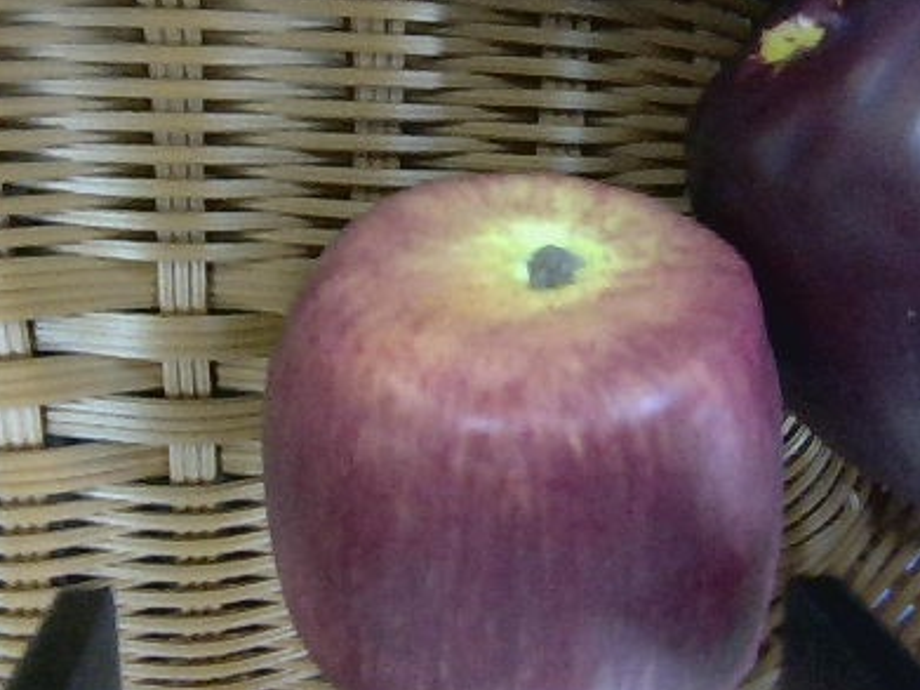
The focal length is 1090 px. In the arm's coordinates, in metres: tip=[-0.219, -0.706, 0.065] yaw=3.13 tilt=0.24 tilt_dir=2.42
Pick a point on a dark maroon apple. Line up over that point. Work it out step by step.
Dark maroon apple: at (900, 154)
Going straight down, the gripper lands at: (445, 613)
Error right in the image ≈ 0.065 m
Error up in the image ≈ 0.066 m
Image right, in the arm's axes = (cos(yaw), sin(yaw)) = (cos(3.13), sin(3.13)) = (-1.000, 0.012)
Image up, in the arm's axes = (-sin(yaw), cos(yaw)) = (-0.012, -1.000)
Move = error right × image right + error up × image up = 0.065 × (-1.000, 0.012) + 0.066 × (-0.012, -1.000) = (-0.066, -0.065) m
Target = tip + move = (-0.219, -0.706) + (-0.066, -0.065) = (-0.285, -0.771) m
Length of the move = √((-0.066)² + (-0.065)²) = 0.093 m
Already lined up (within 0.02 m)? 0.093 ≥ 0.02, so no
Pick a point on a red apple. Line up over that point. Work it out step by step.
Red apple: at (523, 425)
Going straight down, the gripper lands at: (445, 613)
Error right in the image ≈ 0.005 m
Error up in the image ≈ 0.040 m
Image right, in the arm's axes = (cos(yaw), sin(yaw)) = (cos(3.13), sin(3.13)) = (-1.000, 0.012)
Image up, in the arm's axes = (-sin(yaw), cos(yaw)) = (-0.012, -1.000)
Move = error right × image right + error up × image up = 0.005 × (-1.000, 0.012) + 0.040 × (-0.012, -1.000) = (-0.005, -0.040) m
Target = tip + move = (-0.219, -0.706) + (-0.005, -0.040) = (-0.224, -0.746) m
Length of the move = √((-0.005)² + (-0.040)²) = 0.040 m
Already lined up (within 0.02 m)? 0.040 ≥ 0.02, so no
